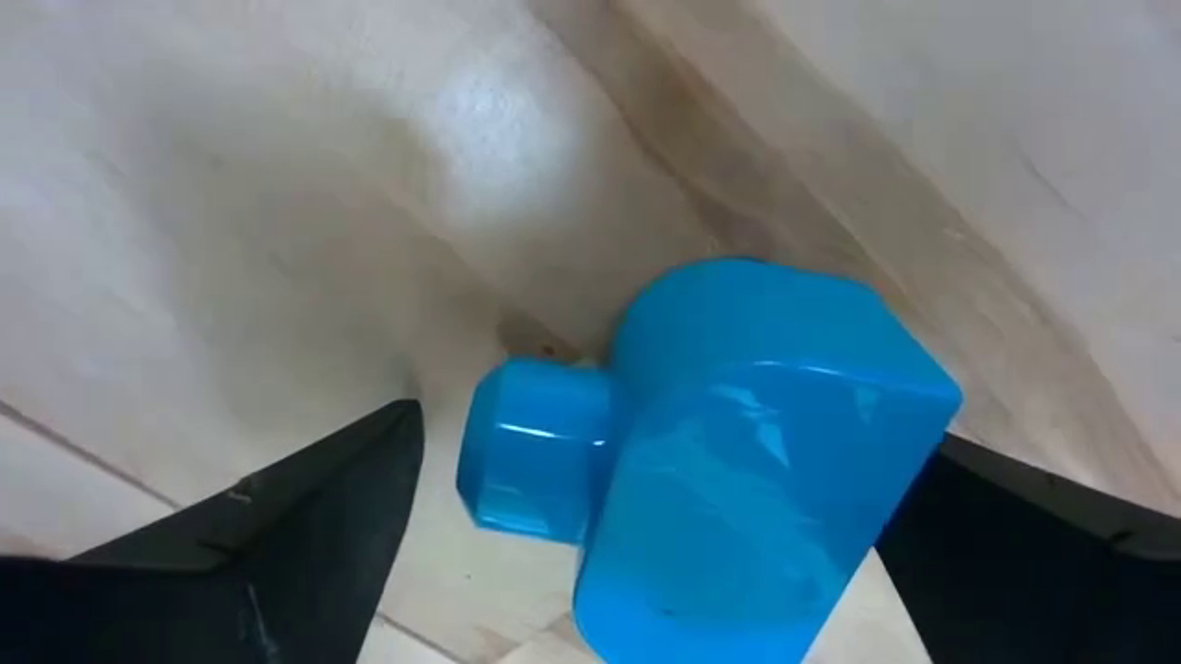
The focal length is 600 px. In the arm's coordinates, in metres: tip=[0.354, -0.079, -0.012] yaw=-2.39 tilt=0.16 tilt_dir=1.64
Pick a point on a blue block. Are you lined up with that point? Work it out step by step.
Blue block: at (715, 460)
Where the gripper would land: (645, 429)
Offset right in the picture ≈ 0.008 m
Offset up in the picture ≈ 0.019 m (as if seen from straight overhead; perspective puts the point's pixel below the landing spot)
Picture right, in the arm's axes = (cos(yaw), sin(yaw)) = (cos(-2.39), sin(-2.39)) = (-0.731, -0.683)
Picture up, in the arm's axes = (-sin(yaw), cos(yaw)) = (0.683, -0.731)
Move = offset right × picture right + offset up × picture up = 0.008 × (-0.731, -0.683) + 0.019 × (0.683, -0.731) = (0.007, -0.019) m
New position = tip + move = (0.354, -0.079) + (0.007, -0.019) = (0.361, -0.098) m
Length of the move = √(0.007² + (-0.019)²) = 0.02025 m
Lined up (within 0.02 m)? 0.02025 ≥ 0.02, so no
